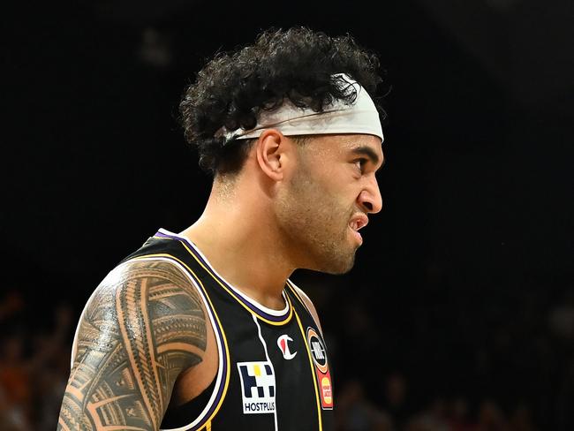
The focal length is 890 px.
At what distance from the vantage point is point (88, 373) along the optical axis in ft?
5.66

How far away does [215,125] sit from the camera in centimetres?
225

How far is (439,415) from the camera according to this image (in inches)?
281

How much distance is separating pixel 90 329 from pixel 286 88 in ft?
2.52

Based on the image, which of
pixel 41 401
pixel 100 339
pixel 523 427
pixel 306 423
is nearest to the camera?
pixel 100 339

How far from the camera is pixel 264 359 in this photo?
6.58ft

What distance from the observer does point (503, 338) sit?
770cm

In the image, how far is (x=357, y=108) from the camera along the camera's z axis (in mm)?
2189

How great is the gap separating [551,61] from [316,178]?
6285mm

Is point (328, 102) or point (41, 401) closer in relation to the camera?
point (328, 102)

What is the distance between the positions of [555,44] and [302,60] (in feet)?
20.1

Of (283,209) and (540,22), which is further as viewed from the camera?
(540,22)

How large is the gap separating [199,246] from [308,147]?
35cm

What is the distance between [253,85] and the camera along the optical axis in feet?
7.20

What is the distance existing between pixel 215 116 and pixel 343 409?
4.71m

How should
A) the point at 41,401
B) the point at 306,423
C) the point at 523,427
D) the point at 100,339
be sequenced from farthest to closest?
the point at 523,427 → the point at 41,401 → the point at 306,423 → the point at 100,339

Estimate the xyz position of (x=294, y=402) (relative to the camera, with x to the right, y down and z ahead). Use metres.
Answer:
(0.02, 0.43, 2.05)

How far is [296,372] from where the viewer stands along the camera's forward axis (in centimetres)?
212

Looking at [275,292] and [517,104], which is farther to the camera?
[517,104]

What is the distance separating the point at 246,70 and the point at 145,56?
5.12 m

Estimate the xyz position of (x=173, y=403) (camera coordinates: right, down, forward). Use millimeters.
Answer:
(-231, 383, 1820)

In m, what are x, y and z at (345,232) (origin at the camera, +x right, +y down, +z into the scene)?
(0.14, 0.04, 2.14)

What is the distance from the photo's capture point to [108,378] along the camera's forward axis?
171 centimetres
